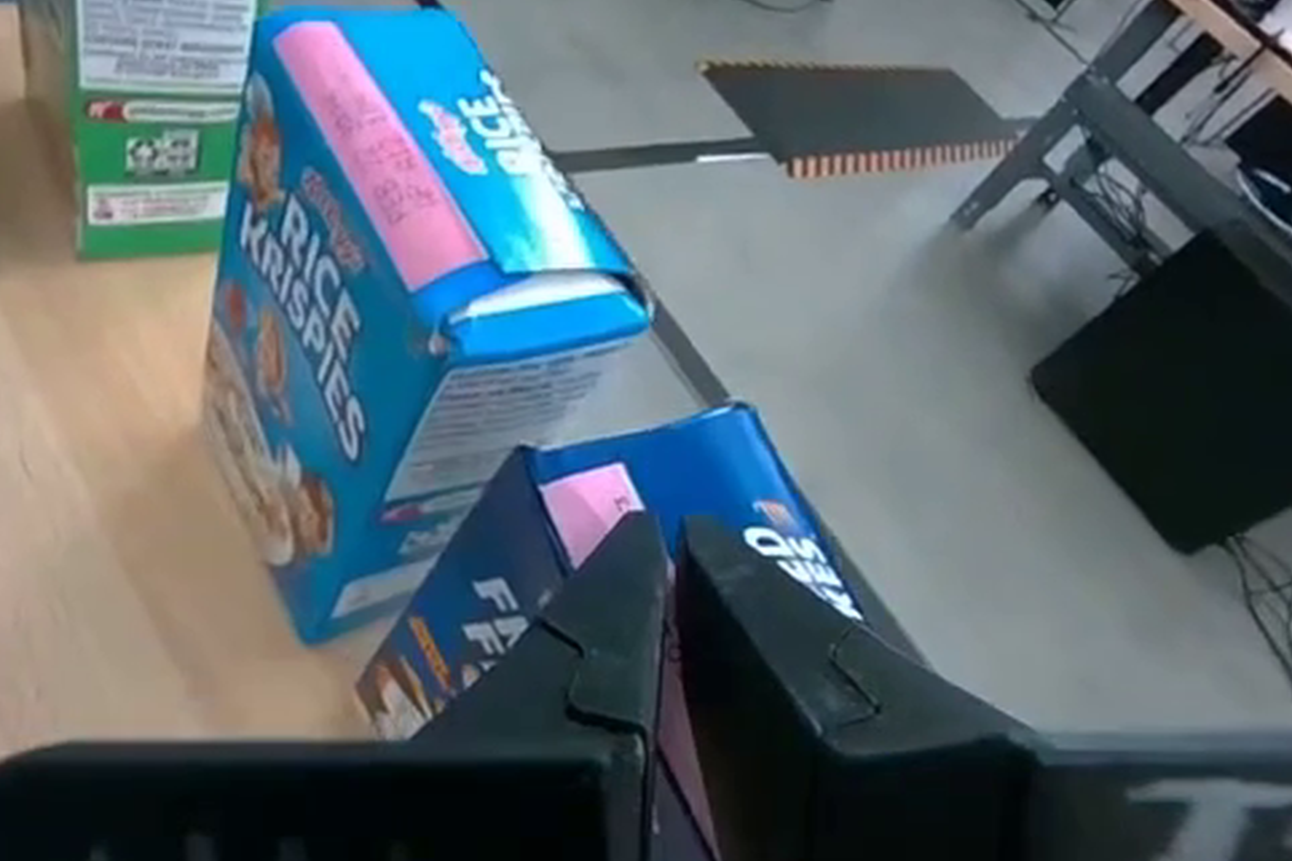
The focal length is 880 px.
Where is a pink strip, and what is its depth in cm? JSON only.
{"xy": [419, 221], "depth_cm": 12.5}
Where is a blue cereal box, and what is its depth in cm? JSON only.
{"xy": [430, 307], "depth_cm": 12.0}
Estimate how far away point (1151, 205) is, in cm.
251.4
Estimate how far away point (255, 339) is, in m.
0.179
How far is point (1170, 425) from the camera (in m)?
2.026
